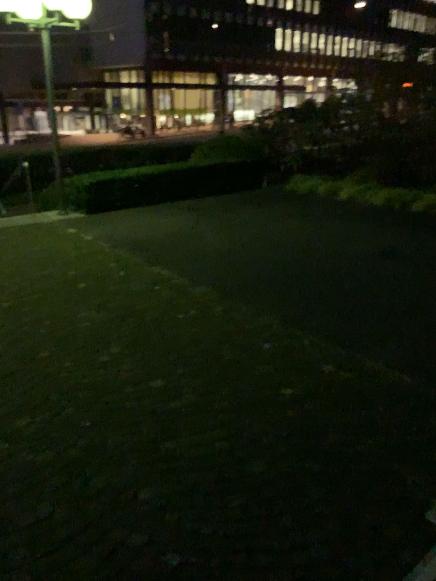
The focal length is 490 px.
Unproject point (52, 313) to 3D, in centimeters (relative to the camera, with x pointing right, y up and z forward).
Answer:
(-161, -28, 475)

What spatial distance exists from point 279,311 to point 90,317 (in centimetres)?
183

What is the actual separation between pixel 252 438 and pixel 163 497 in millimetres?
681

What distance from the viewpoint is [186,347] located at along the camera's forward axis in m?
4.09

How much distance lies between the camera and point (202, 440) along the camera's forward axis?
2.94 m

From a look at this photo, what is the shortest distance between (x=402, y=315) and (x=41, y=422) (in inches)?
132

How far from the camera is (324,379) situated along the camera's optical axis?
3.63 m

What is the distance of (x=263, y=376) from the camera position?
364 centimetres

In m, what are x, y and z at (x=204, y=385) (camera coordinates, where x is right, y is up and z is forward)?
(-0.09, -0.74, 3.52)

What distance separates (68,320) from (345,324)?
102 inches

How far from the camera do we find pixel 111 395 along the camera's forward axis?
3.41m

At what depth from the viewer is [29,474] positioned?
2.70 meters

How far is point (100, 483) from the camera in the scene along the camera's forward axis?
2625 mm

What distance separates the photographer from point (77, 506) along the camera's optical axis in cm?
249

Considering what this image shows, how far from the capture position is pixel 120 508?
2.46m

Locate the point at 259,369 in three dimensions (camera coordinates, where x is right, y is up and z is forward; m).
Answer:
(0.32, -0.66, 3.74)
